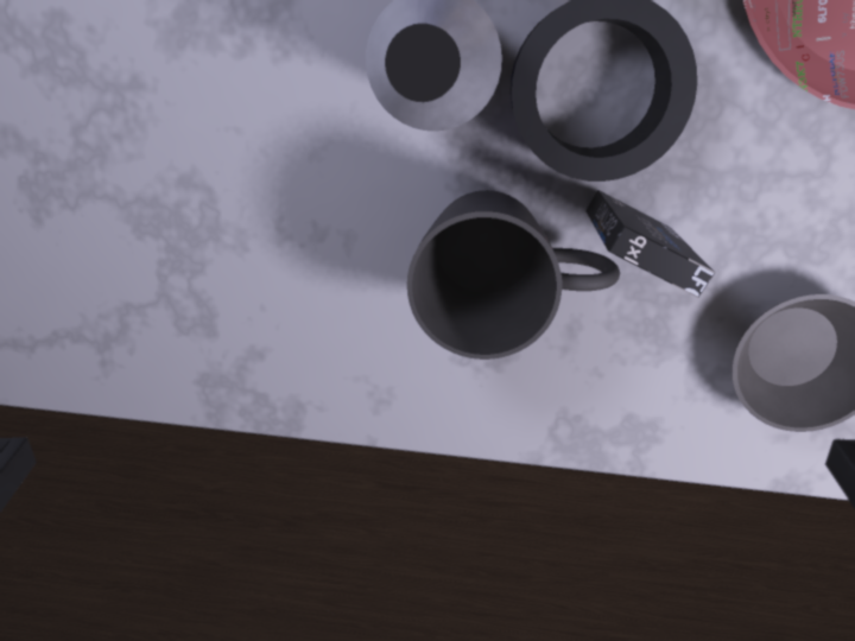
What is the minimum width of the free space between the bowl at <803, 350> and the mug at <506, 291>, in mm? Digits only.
98
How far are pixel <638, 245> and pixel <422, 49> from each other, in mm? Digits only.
164
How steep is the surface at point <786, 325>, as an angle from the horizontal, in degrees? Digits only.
0
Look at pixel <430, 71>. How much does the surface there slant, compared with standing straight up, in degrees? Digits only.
90
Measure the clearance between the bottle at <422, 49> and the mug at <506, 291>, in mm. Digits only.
48
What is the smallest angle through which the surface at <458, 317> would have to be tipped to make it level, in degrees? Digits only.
86
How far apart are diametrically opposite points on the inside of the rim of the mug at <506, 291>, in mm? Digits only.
81
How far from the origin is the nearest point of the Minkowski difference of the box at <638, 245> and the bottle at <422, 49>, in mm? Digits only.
96
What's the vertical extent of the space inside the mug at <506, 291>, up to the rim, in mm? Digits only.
97
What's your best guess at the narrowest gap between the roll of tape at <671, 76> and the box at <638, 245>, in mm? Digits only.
13
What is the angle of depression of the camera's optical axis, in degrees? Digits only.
69
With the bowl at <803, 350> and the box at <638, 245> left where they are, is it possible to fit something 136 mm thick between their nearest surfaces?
nope
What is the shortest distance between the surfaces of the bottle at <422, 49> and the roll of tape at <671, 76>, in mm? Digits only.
9
